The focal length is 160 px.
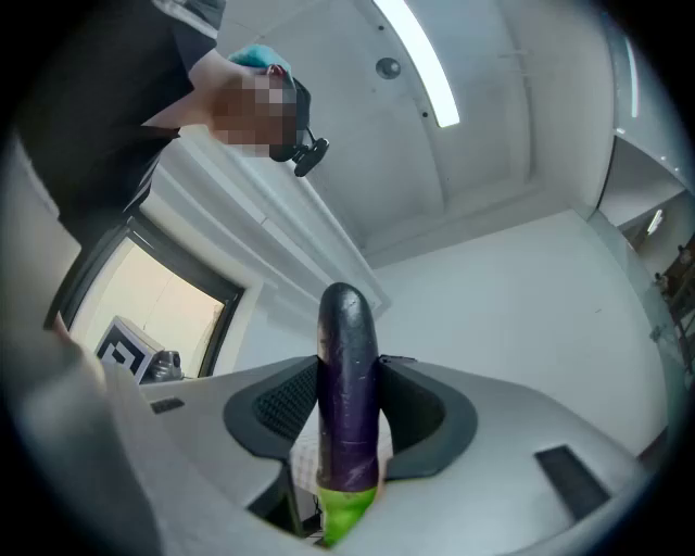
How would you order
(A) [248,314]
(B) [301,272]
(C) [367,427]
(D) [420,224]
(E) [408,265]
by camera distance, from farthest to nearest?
(D) [420,224] > (E) [408,265] > (B) [301,272] > (A) [248,314] > (C) [367,427]

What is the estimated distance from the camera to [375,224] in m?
2.427

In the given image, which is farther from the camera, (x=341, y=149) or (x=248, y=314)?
(x=341, y=149)

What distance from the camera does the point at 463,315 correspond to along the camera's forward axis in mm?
1028

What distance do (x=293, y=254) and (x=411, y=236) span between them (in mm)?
1582

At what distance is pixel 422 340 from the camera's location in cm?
106.6

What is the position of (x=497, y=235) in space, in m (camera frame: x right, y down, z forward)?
(1.443, -0.389, 1.244)

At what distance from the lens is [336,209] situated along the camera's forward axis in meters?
2.244

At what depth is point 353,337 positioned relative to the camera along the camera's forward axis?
10.4 centimetres

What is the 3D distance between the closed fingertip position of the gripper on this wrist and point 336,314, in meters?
0.026

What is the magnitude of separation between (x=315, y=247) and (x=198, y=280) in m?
0.900

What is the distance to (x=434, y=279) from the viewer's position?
4.366ft

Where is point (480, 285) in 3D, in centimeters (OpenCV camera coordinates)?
(102.7, 7.7, 108.0)

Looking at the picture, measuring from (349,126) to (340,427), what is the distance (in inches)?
86.29

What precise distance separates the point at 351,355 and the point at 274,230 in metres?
1.058

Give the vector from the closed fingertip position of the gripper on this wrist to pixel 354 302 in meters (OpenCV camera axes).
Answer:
(0.011, -0.033, 0.012)

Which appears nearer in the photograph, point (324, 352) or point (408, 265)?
point (324, 352)

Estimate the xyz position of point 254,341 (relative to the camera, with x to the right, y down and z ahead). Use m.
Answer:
(-0.608, 0.429, 0.933)

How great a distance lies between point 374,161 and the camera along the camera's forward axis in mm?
1728

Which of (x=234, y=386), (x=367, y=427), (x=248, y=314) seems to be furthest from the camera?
(x=248, y=314)

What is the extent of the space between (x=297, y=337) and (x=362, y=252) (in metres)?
1.587

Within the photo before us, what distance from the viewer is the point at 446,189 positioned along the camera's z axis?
75.97 inches

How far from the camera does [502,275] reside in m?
1.018

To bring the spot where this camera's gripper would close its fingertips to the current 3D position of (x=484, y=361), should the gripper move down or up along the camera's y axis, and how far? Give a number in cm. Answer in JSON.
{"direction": "down", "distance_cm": 45.0}

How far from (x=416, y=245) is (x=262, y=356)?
1.855 m

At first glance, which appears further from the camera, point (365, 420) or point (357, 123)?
point (357, 123)

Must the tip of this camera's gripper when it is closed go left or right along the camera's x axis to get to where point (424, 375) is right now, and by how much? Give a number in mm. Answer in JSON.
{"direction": "right", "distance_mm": 45}
